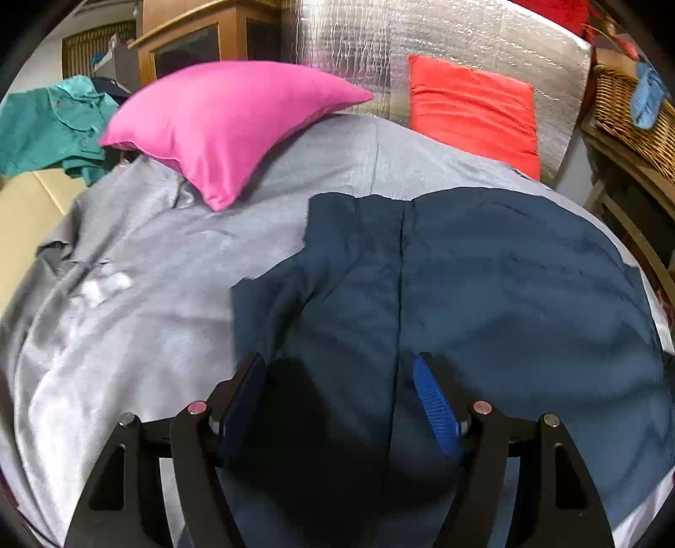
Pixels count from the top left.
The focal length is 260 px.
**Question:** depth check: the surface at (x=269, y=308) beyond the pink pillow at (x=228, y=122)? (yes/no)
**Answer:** no

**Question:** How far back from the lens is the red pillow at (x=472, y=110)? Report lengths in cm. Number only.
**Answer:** 49.2

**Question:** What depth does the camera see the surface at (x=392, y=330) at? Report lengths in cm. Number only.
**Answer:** 12.4

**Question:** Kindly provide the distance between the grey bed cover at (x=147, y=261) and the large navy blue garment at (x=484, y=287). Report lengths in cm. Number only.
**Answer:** 33.4

